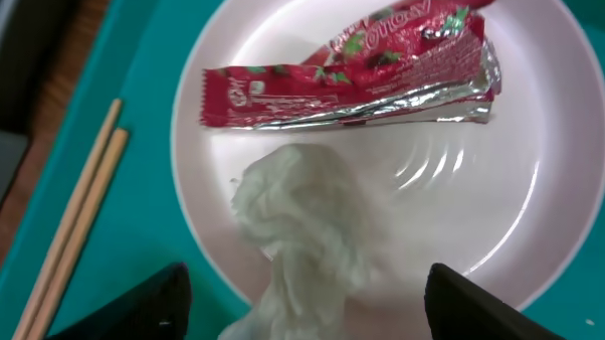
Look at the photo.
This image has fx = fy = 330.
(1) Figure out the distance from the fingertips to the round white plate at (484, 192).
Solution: 9.5 centimeters away.
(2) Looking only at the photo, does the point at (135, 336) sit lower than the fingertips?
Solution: Yes.
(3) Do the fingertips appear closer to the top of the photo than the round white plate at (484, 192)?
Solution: No.
